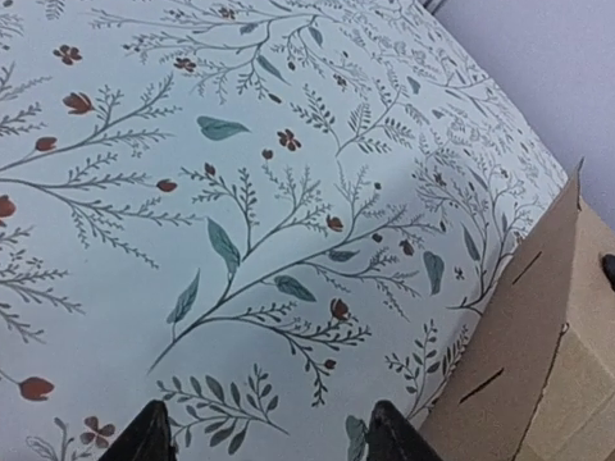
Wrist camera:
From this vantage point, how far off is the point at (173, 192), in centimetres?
19.9 cm
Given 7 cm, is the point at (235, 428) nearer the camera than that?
nope
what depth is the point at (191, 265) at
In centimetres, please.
18.6 cm
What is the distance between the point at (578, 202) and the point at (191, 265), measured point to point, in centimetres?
21.4 cm
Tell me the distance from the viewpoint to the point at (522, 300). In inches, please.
8.4 in
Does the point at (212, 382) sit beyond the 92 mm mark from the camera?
yep
